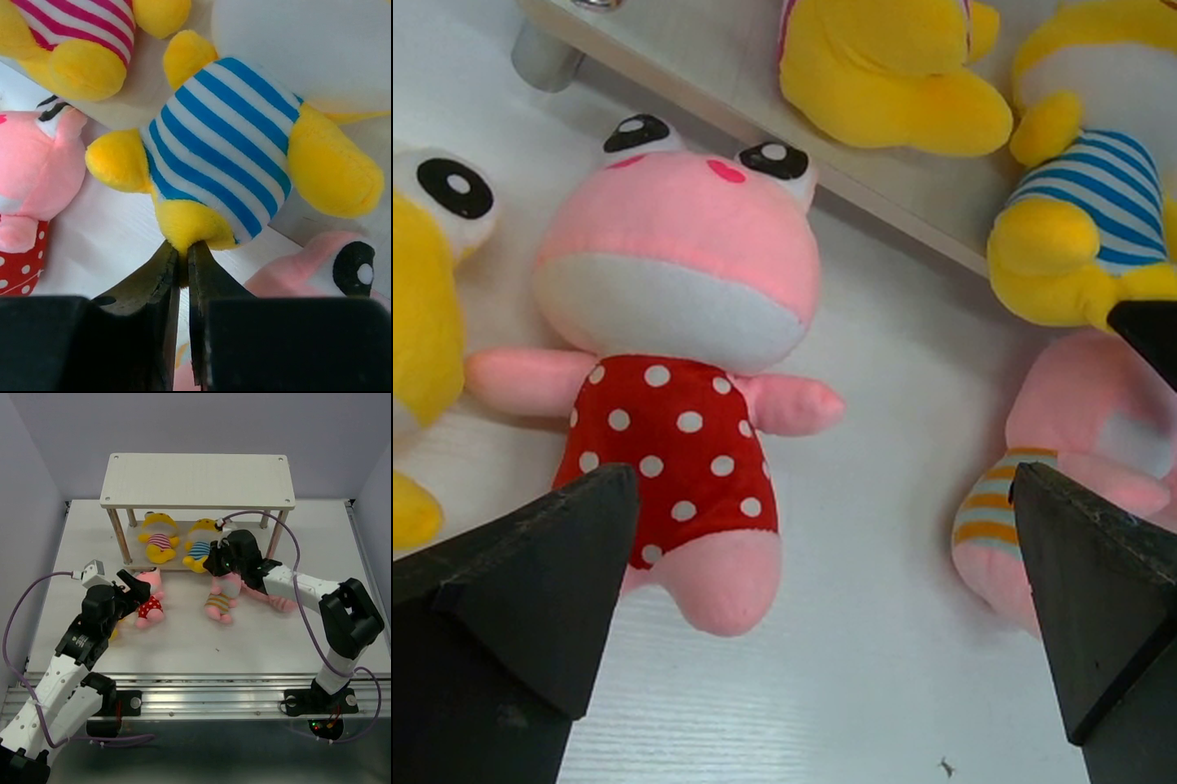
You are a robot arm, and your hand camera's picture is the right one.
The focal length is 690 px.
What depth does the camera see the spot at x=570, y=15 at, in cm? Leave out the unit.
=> 24.7
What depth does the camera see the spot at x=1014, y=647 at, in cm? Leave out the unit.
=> 40.7
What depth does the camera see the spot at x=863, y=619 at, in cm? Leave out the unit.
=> 35.3
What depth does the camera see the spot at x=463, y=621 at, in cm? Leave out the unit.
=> 8.8
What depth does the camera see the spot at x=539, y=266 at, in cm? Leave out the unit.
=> 25.0
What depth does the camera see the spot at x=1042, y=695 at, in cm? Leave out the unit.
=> 41.4
